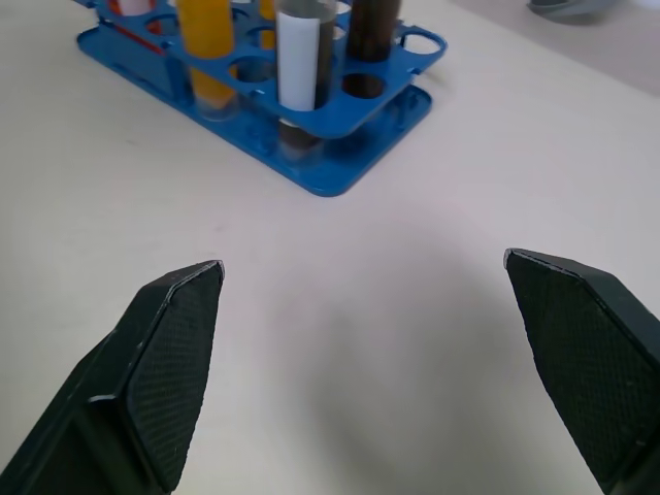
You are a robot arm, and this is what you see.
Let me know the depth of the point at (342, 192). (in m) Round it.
Depth: 0.24 m.
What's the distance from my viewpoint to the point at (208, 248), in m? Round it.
Close to 0.21 m.
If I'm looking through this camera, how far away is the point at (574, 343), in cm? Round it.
The depth is 7 cm.
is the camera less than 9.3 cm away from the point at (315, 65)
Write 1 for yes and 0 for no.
0
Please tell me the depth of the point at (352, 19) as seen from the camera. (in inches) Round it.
I'd say 9 in.
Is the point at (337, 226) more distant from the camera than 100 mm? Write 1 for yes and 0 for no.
1
